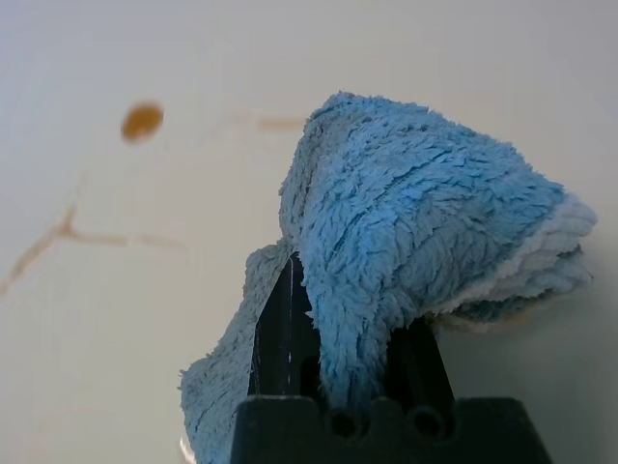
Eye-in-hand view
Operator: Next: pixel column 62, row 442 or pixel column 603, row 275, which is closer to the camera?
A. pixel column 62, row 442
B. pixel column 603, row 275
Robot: B. pixel column 603, row 275
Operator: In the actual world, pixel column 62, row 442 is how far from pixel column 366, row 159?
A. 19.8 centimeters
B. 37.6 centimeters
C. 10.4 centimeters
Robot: A. 19.8 centimeters
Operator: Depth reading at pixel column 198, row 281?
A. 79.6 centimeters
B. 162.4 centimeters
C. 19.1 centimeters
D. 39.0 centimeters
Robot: C. 19.1 centimeters
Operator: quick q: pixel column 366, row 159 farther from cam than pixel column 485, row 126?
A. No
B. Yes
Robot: A. No
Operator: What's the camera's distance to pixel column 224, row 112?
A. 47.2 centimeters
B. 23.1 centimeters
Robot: B. 23.1 centimeters
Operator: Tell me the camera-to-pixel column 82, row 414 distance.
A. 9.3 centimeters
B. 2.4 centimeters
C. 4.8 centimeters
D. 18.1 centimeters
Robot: D. 18.1 centimeters
